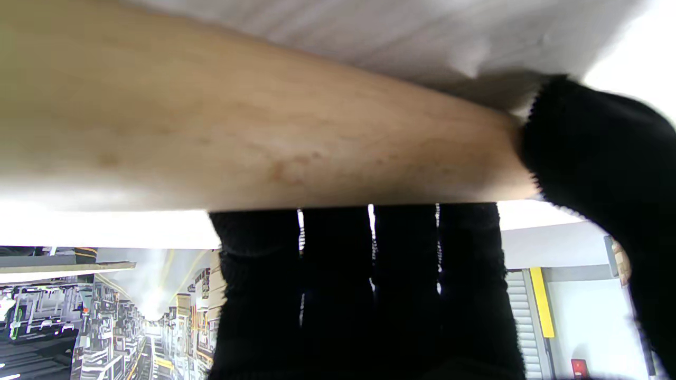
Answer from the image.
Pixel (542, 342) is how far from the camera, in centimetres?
The camera sees pixel (542, 342) at a depth of 57.8 centimetres.
